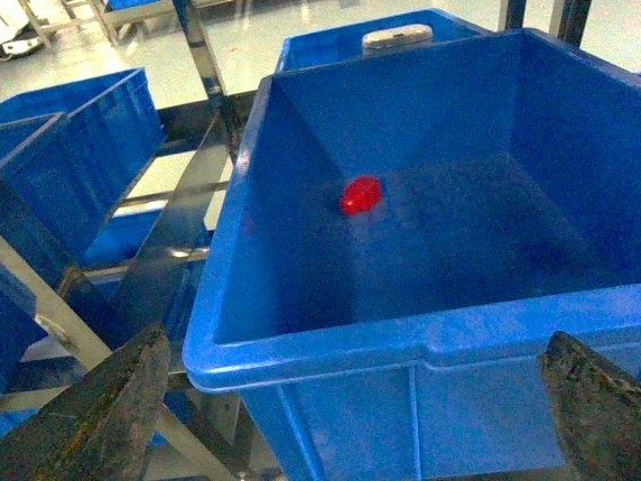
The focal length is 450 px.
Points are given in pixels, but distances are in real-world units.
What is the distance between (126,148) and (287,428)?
75.7cm

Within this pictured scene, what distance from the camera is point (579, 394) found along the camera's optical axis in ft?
0.28

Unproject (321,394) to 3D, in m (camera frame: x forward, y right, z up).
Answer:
(0.230, 0.000, -0.079)

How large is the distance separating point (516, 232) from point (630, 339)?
353mm

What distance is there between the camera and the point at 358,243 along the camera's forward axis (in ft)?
1.83

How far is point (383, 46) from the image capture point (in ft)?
2.68

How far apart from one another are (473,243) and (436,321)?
345 mm

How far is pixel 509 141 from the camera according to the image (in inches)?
25.42

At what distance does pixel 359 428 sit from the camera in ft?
0.83

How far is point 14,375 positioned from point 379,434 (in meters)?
0.41

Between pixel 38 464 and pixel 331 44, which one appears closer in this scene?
pixel 38 464

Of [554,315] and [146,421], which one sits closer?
[146,421]

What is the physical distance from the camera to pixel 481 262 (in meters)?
0.50

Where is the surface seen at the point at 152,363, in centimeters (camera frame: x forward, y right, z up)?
(8.6, -3.2, -2.4)

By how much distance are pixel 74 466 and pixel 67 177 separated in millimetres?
683

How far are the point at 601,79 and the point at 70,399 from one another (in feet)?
1.62

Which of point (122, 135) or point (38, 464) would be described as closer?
point (38, 464)

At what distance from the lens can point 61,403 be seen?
72 millimetres

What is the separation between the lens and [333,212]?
0.62 m

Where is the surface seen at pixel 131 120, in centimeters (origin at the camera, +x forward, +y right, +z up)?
(90.2, -38.4, 24.4)

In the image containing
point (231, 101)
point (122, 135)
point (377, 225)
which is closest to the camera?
point (377, 225)

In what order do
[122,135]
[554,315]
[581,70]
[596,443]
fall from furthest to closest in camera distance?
[122,135], [581,70], [554,315], [596,443]

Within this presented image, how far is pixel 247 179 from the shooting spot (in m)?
0.36
